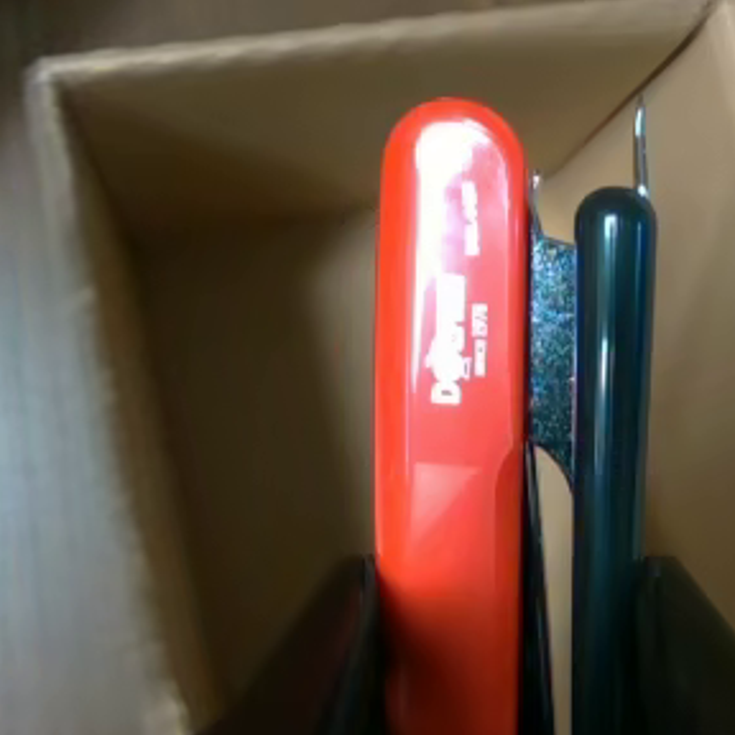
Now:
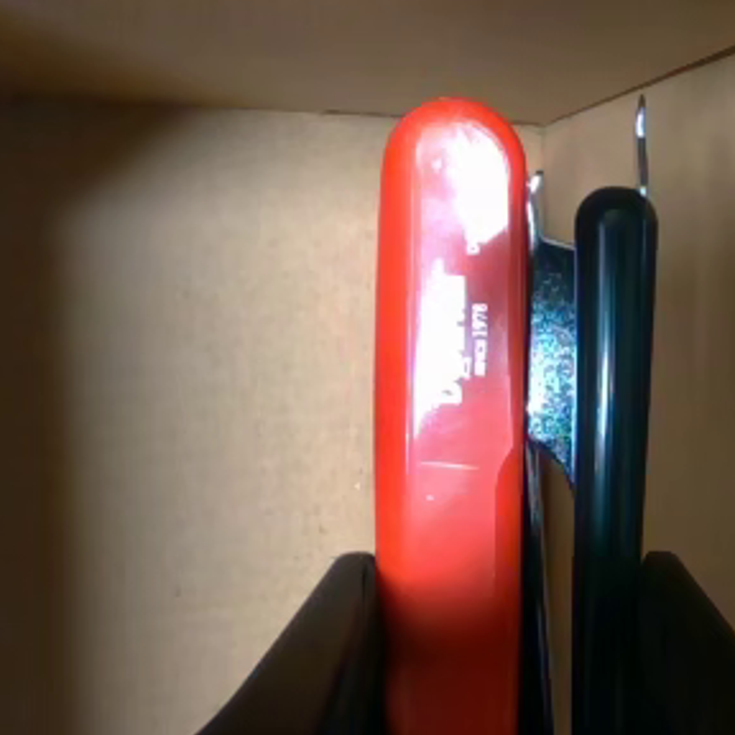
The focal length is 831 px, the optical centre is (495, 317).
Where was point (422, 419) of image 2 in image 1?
moved
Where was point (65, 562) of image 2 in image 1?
[341, 467]
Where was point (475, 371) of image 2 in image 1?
moved
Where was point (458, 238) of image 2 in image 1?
moved
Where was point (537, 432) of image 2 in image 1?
moved
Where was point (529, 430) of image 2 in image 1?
moved
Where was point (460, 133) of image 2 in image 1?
moved
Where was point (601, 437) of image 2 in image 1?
moved
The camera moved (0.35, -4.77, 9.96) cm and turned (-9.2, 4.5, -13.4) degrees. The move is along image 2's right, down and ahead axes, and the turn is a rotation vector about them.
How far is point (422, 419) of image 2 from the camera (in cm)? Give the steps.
Same point in image 1: it moved, so can't triangulate
Depth ≈ 8.0 cm
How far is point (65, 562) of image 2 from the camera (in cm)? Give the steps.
Same point in image 1: (341, 467)
Lens distortion: small
Corrected for the turn = (341, 467) rotated by (9.2, -4.5, 13.4) degrees = (260, 287)
Parallax in y = 287 − 562 = -275 px
Pixels from centre = 287 − 317 = -30 px
Depth = (focal length × move down − pixels from centre × move ahead) ÷ parallax = (831 × (-4.77) − (-30) × 9.96) ÷ (-275) = (-3963.87 − (-298.8)) ÷ (-275) = -3665.07 ÷ (-275) = 13.3 cm
